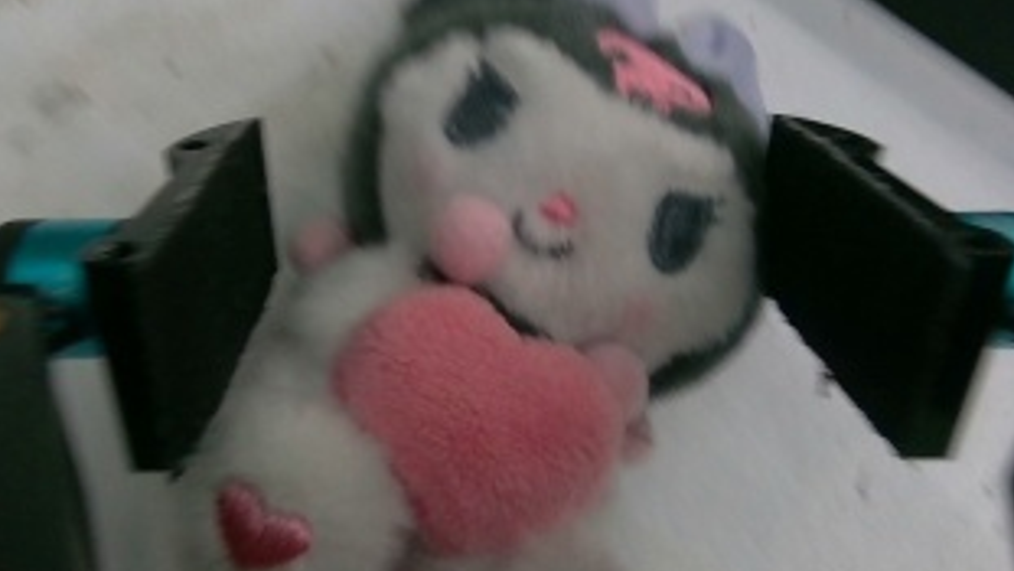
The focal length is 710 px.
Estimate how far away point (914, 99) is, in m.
0.176
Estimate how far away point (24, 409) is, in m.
0.058
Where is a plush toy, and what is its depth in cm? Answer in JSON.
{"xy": [526, 288], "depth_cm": 7.7}
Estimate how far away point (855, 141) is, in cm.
9.7
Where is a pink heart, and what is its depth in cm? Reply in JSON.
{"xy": [487, 406], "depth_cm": 7.6}
